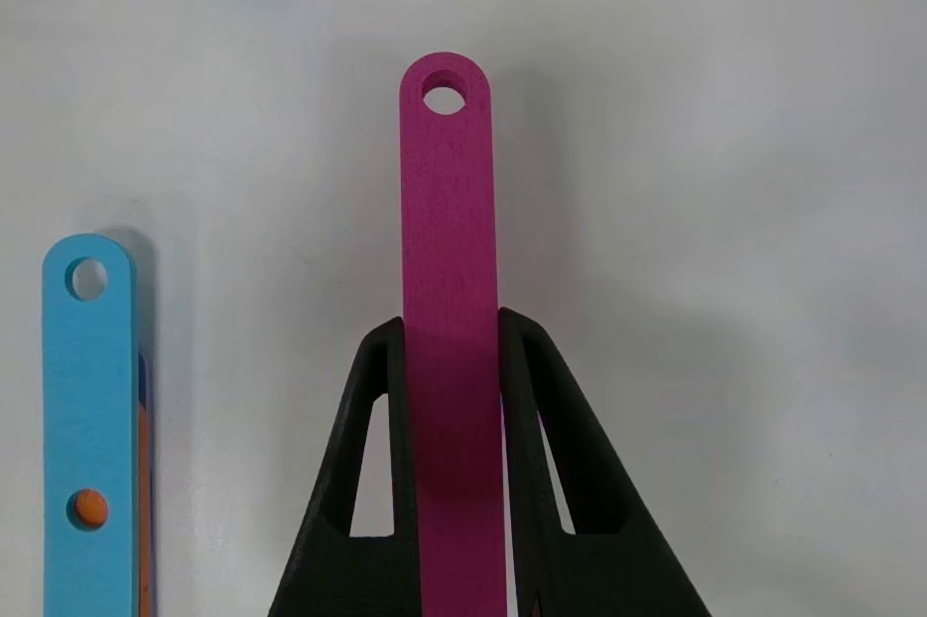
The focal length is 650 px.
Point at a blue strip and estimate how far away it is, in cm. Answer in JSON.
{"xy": [88, 475], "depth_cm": 13.9}
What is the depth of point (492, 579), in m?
0.124
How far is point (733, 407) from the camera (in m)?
0.143
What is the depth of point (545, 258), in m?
0.145
